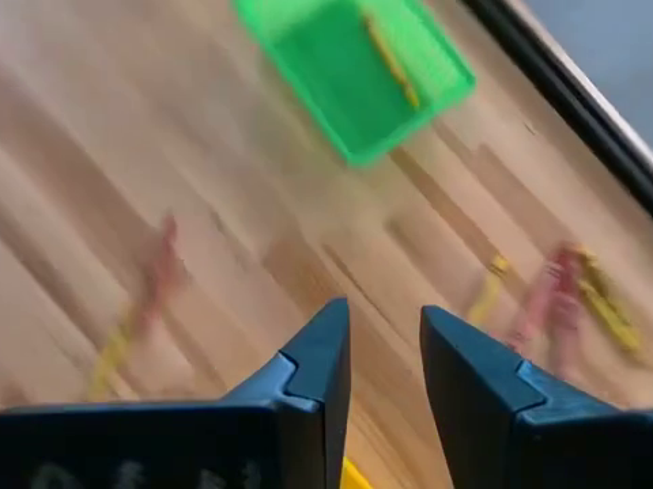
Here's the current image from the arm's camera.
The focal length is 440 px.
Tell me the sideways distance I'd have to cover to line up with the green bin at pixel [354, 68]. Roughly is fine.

left 12mm

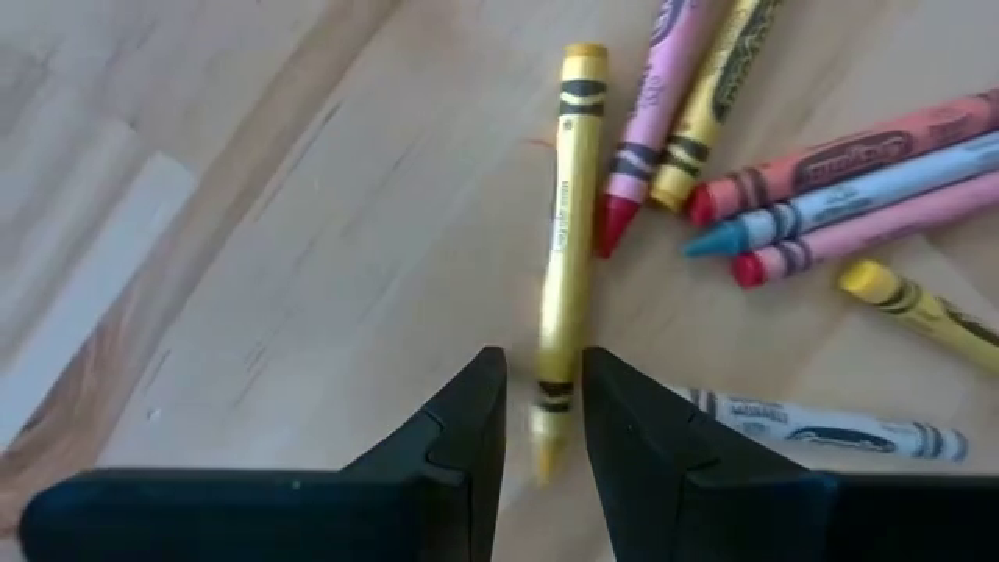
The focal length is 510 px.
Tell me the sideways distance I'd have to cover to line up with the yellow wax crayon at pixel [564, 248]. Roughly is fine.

right 2mm

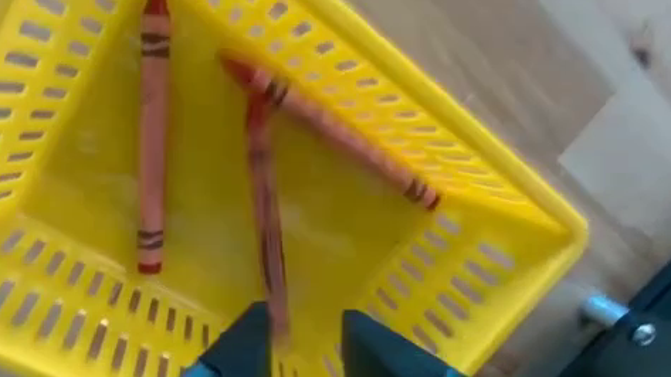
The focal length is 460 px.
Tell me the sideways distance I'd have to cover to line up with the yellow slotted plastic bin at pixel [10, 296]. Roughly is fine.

left 83mm

